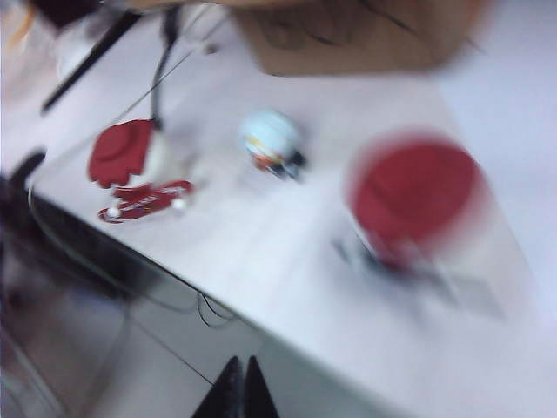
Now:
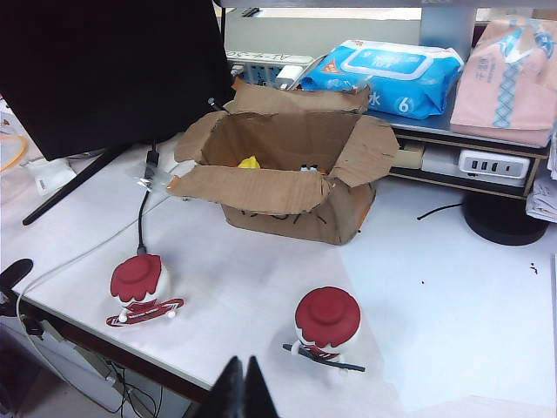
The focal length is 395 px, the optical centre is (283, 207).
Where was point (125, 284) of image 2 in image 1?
[103, 162]
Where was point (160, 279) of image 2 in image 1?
[151, 153]
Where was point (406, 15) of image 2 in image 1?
out of view
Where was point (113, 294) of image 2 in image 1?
[92, 178]
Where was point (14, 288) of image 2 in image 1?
[25, 183]
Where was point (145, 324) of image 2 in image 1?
[152, 219]
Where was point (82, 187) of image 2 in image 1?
[101, 62]
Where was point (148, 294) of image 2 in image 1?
[133, 176]
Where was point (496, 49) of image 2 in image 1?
out of view
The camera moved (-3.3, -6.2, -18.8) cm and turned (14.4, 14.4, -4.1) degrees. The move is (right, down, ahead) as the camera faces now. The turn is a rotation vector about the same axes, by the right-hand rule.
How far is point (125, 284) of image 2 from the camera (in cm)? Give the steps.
Same point in image 1: (103, 162)
Lens distortion: small
With the camera's turn undone = (103, 162) rotated by (-14.4, -14.4, 4.1) degrees = (-35, 244)
Disparity in x = -35 - 125 = -160 px
Pixels from centre = -35 - 283 = -318 px
Depth = (focal length * move right - pixels from centre * move ahead) / disparity = (395 * (-3.3) - (-318) * (-18.8)) / (-160) = (-1303.5 - 5978.4) / (-160) = -7281.9 / (-160) = 45.5 cm
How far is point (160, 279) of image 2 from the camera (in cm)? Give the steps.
Same point in image 1: (151, 153)
Lens distortion: small
With the camera's turn undone = (151, 153) rotated by (-14.4, -14.4, 4.1) degrees = (30, 238)
Disparity in x = 30 - 160 = -130 px
Pixels from centre = 30 - 283 = -253 px
Depth = (focal length * move right - pixels from centre * move ahead) / disparity = (395 * (-3.3) - (-253) * (-18.8)) / (-130) = (-1303.5 - 4756.4) / (-130) = -6059.9 / (-130) = 46.6 cm
